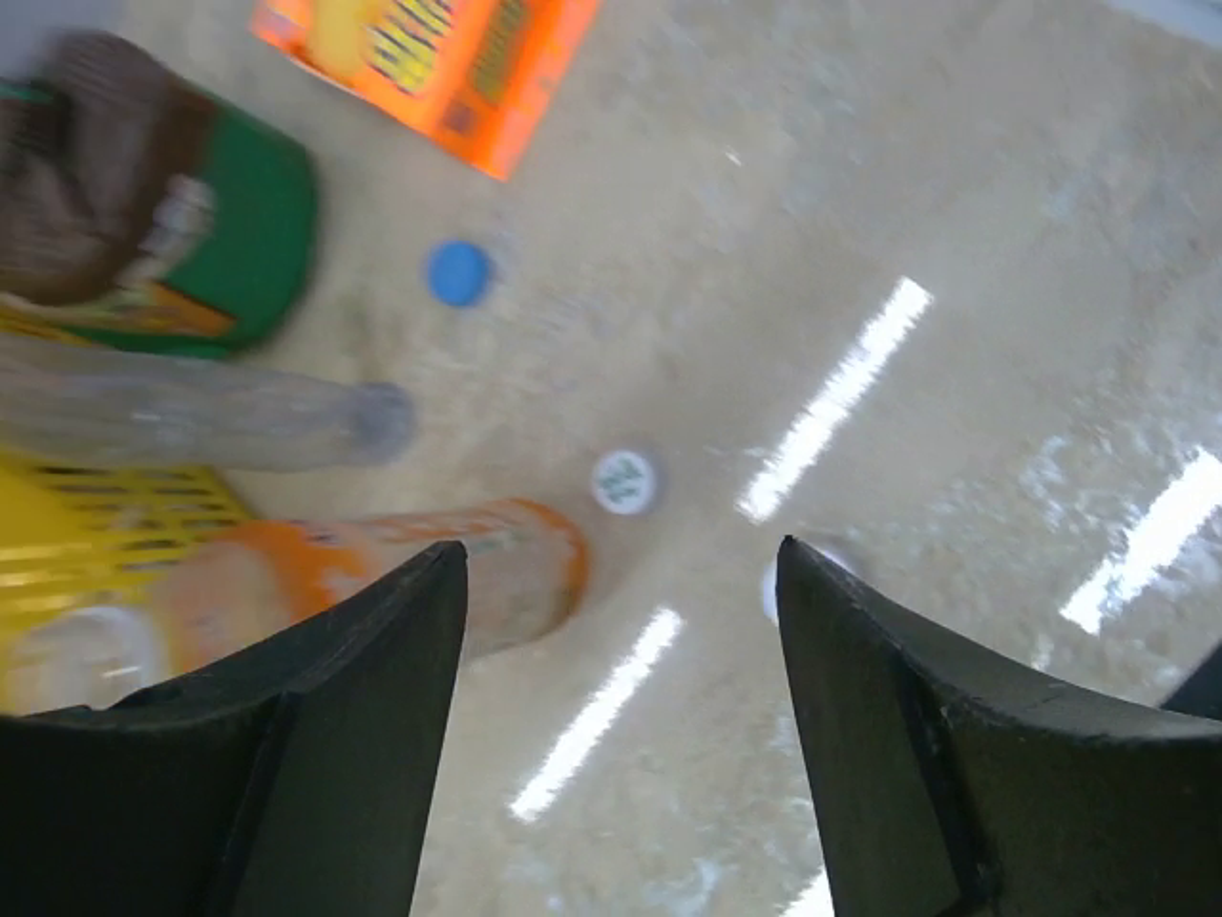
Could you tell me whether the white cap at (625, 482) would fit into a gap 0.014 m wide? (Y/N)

N.

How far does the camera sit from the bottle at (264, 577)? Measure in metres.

About 0.197 m.

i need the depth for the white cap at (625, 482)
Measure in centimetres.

About 33.6 cm.

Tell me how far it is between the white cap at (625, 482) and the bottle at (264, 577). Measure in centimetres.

About 17.0 cm.

